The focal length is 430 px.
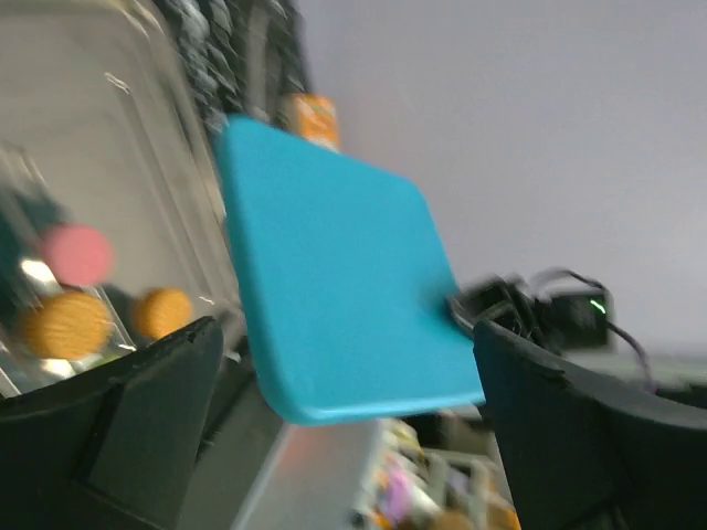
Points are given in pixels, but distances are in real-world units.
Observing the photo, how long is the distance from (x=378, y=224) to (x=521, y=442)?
0.180 meters

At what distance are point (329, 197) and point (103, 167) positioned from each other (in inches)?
7.78

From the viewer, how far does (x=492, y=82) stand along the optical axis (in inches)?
25.62

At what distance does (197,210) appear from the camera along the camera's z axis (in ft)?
1.387

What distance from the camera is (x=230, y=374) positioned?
0.476 m

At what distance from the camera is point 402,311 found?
241 mm

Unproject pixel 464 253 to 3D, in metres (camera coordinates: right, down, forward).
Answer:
(0.205, -0.029, 0.808)

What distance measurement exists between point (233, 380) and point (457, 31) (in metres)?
0.574

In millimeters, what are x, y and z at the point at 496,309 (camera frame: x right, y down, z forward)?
(105, 30, 319)

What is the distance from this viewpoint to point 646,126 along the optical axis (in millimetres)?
624

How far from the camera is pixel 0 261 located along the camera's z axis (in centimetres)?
26.0

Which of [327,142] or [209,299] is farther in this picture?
[327,142]

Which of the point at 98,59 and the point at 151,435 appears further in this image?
the point at 98,59

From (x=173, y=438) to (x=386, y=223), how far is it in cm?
19.6

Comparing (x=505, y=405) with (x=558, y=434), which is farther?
(x=505, y=405)

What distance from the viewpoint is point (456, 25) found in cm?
62.5

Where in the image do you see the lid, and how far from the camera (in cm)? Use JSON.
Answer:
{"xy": [333, 277], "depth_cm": 21.4}

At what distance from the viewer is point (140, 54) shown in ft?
1.169
